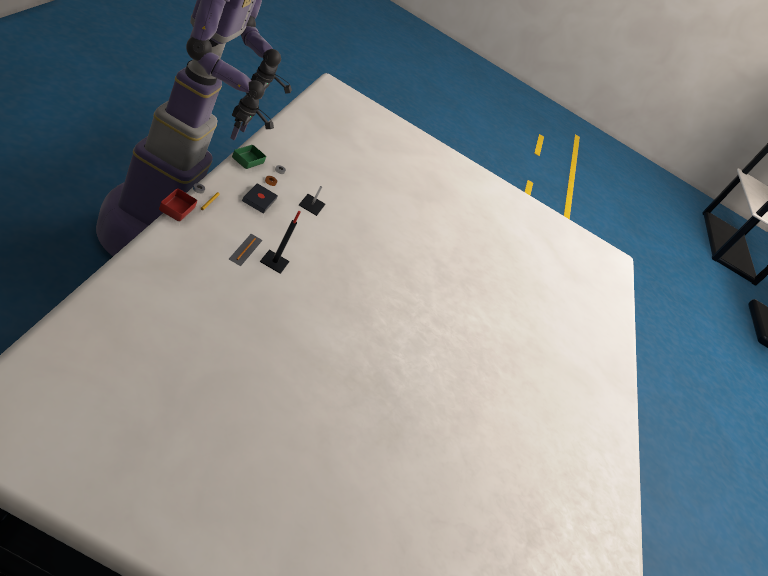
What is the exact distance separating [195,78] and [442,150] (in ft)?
4.346

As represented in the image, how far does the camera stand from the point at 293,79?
501.2 cm

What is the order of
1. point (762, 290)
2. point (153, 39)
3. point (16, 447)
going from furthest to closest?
1. point (762, 290)
2. point (153, 39)
3. point (16, 447)

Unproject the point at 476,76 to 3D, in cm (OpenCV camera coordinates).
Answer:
(86.9, -198.8, 672.8)

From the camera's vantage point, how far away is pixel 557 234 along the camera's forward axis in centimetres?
346.9

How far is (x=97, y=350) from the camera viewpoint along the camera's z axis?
71.94 inches

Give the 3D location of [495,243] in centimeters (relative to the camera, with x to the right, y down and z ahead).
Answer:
(48.8, -19.5, 313.5)

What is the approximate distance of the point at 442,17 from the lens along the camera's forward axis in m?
7.104

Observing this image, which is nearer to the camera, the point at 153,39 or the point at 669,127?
the point at 153,39

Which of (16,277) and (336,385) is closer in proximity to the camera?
(336,385)

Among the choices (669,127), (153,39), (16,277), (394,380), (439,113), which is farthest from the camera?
(669,127)

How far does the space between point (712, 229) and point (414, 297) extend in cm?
494.2

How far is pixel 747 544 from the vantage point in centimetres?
366.9

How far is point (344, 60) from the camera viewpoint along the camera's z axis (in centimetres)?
562.8

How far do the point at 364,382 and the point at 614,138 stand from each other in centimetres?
592.4

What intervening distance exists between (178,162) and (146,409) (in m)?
1.367

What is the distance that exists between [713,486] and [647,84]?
14.342ft

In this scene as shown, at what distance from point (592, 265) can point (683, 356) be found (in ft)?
5.781

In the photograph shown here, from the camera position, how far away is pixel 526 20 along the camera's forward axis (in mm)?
6910

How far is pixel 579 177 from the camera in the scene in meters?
6.124

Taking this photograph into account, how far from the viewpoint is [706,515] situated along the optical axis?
368.4 cm

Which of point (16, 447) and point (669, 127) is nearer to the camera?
point (16, 447)

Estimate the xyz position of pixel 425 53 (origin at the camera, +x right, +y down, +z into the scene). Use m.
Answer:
(0.380, -2.144, 6.547)
